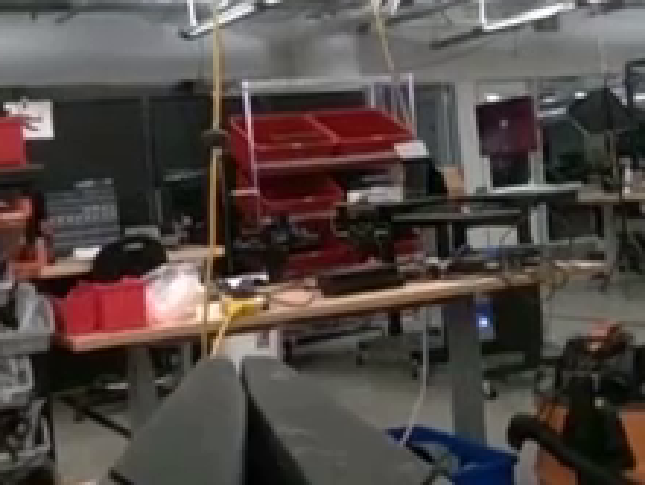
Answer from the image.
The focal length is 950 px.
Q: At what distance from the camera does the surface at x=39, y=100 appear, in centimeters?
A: 472.9 cm.
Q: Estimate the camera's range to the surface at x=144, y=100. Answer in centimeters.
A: Estimated at 495.9 cm.
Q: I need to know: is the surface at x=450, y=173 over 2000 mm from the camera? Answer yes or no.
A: Yes.
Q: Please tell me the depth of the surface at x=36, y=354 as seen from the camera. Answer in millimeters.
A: The camera is 2258 mm from the surface at x=36, y=354.
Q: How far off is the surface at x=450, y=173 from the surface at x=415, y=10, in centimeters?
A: About 109.8 cm.
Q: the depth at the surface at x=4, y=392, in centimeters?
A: About 220.1 cm from the camera.
